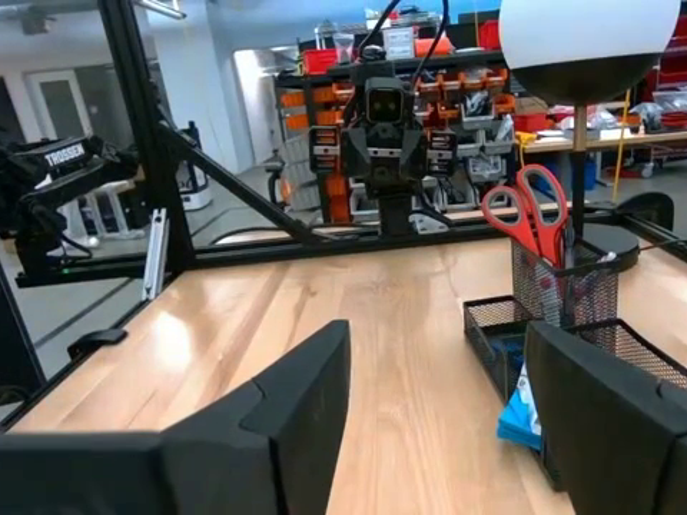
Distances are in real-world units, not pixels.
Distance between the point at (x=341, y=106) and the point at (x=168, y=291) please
1.91m or so.
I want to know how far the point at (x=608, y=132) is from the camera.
Its depth is about 2.24m.
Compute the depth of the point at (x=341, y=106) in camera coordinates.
Looks like 2.42m.
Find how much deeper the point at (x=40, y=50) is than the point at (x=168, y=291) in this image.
by 4.38m
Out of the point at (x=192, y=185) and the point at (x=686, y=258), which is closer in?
The point at (x=686, y=258), by the look of it.
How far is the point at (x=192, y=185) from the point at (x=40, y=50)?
Looks like 1.96m.
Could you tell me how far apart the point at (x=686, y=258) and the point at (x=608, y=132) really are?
The distance is about 2.05m.
